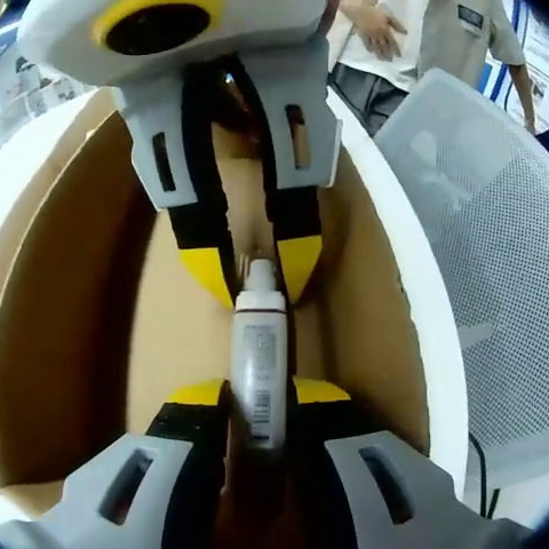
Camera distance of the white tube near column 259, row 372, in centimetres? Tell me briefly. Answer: Measured from the camera, the white tube near column 259, row 372 is 10.4 cm away.
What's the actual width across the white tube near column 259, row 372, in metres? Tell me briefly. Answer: The white tube near column 259, row 372 is approximately 0.028 m in width.
